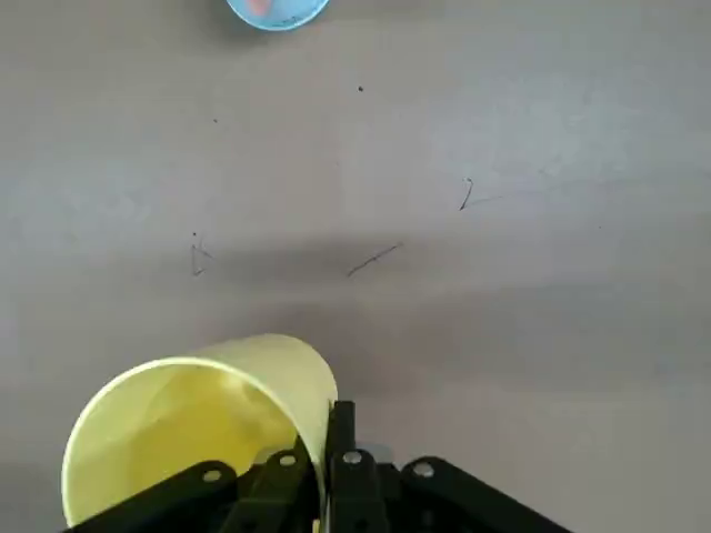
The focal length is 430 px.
Input: Order the small bright-yellow plastic cup at 201,426 and the point at 360,238 by distance to the camera: which is closest?
Output: small bright-yellow plastic cup at 201,426
Input: At what distance from the camera does the point at 452,80 appear? (Unit: inches) Leave out the unit.
Output: 10.5
Input: From this vantage point, how far off is the point at 484,412? (Unit: inches) Leave out the unit.
Output: 11.7
